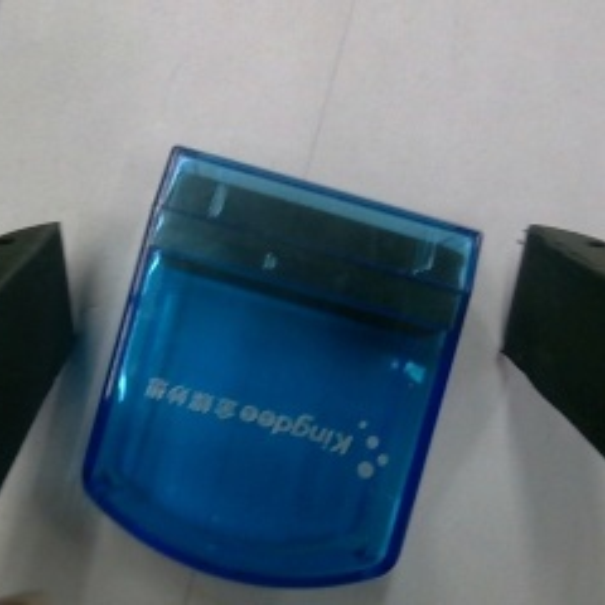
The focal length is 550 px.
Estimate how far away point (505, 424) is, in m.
0.101
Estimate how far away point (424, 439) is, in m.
0.081
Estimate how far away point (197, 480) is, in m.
0.079
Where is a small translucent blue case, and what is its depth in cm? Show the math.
Location: (301, 296)
Edges: (120, 339), (433, 425)
Size in pixels = √((433 − 120)² + (425 − 339)²) = 325 px
Real size ≈ 4.8 cm
Depth = focal length × real size ÷ size in pixels = 550 × 4.8 ÷ 325 = 8.1 cm
